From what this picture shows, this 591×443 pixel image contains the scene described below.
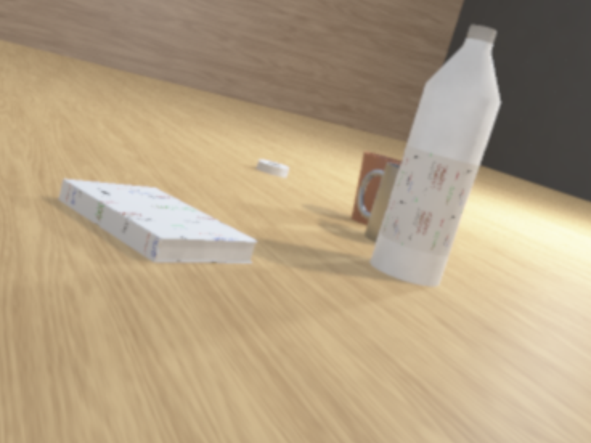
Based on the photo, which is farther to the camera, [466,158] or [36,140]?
[36,140]

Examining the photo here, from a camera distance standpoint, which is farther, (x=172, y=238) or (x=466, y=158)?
(x=466, y=158)

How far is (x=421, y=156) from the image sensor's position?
2.807 feet

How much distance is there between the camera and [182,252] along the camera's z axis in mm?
672

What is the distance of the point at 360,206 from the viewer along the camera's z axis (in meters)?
1.12

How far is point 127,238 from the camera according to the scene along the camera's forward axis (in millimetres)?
677

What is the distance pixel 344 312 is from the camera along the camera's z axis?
67.4cm

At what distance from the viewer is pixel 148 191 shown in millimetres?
828

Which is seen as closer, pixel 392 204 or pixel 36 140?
pixel 392 204

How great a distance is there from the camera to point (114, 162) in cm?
108.9

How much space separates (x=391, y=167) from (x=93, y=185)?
458 millimetres

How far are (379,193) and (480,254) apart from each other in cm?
26.2

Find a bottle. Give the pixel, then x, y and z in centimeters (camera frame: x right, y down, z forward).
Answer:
(439, 164), at (16.7, -6.7, 84.7)

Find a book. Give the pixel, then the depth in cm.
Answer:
(156, 223), 69.0 cm

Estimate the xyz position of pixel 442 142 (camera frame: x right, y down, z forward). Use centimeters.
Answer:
(17.0, -9.3, 84.3)

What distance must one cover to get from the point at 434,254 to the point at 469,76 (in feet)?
0.70

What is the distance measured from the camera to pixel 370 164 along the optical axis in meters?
1.17

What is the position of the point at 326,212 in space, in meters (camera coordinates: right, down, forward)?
(0.052, -0.015, 1.197)

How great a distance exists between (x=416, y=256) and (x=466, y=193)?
9.5 centimetres
